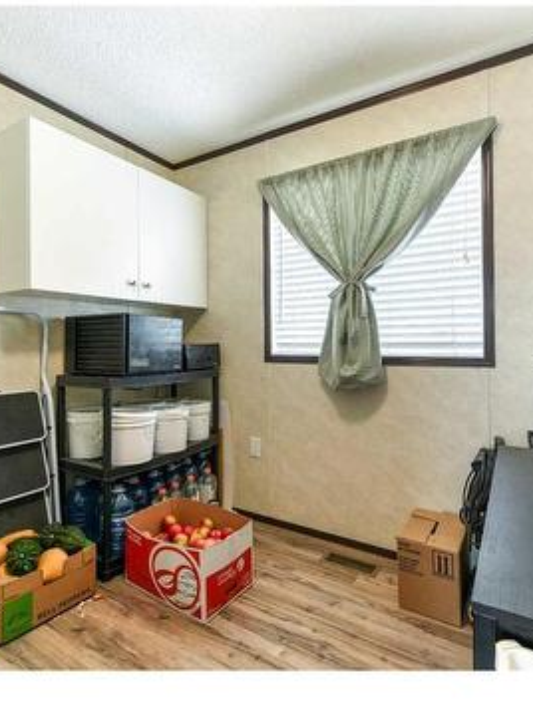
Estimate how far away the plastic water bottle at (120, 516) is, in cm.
200.2
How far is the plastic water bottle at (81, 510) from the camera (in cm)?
203.9
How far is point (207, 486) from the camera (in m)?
2.521
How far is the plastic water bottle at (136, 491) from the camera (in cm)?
212.3
